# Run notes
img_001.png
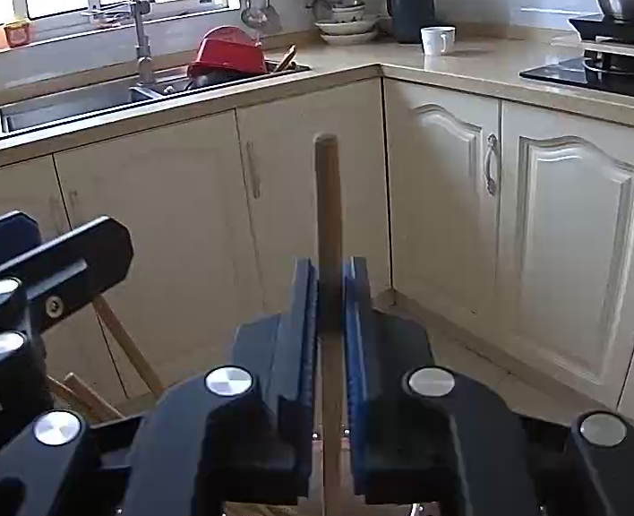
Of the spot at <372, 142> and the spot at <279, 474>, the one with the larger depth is the spot at <372, 142>.
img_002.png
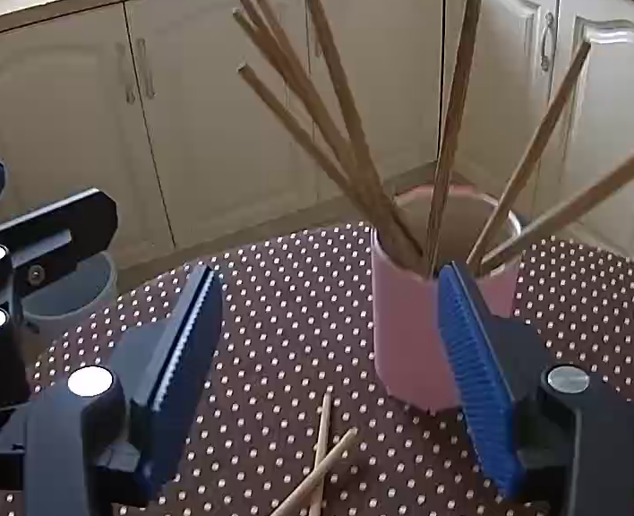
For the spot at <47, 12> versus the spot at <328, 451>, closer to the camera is the spot at <328, 451>.
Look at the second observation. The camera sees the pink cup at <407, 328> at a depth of 0.29 m.
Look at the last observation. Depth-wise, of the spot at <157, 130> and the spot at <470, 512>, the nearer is the spot at <470, 512>.
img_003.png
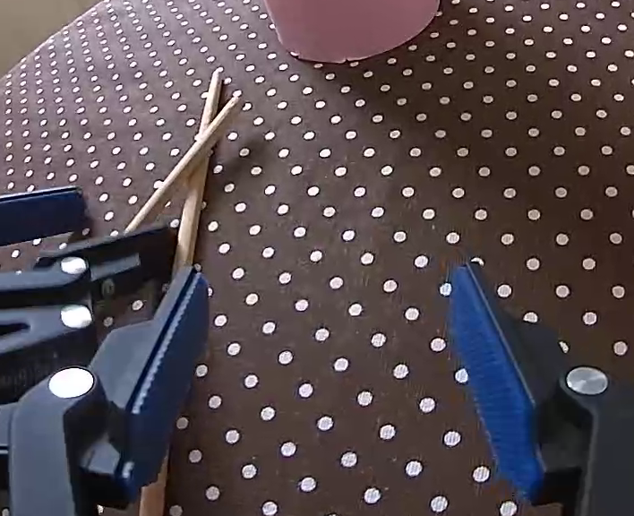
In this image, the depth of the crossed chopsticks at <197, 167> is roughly 0.21 m.
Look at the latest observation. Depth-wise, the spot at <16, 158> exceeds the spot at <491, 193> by 0.09 m.
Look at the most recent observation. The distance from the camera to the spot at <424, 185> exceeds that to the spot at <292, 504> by 0.05 m.
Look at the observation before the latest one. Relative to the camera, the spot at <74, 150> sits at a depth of 1.16 m.
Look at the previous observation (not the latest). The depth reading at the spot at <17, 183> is 1.14 m.
